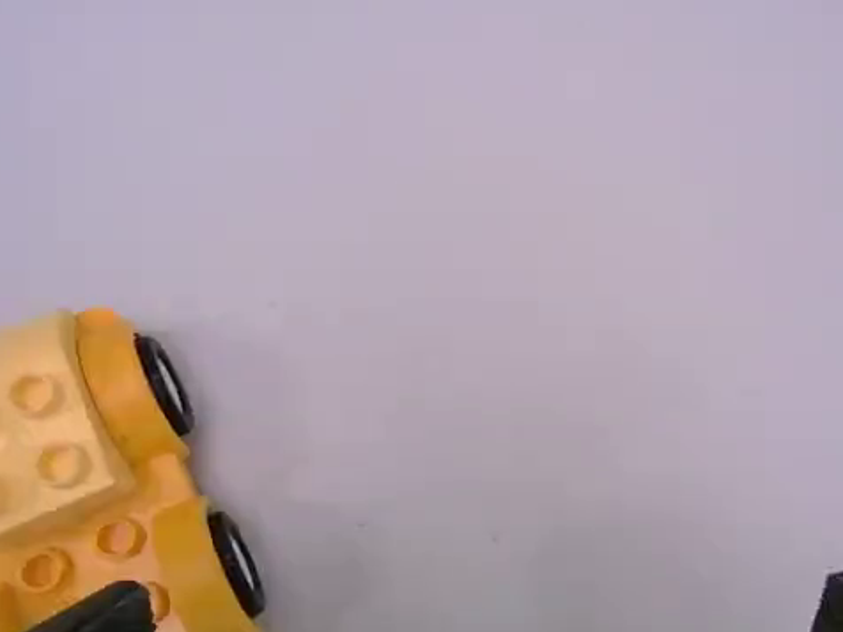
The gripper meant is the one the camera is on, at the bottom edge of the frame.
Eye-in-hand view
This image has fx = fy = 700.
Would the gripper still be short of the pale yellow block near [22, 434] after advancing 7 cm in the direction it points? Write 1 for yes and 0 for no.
0
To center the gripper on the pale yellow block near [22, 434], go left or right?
left
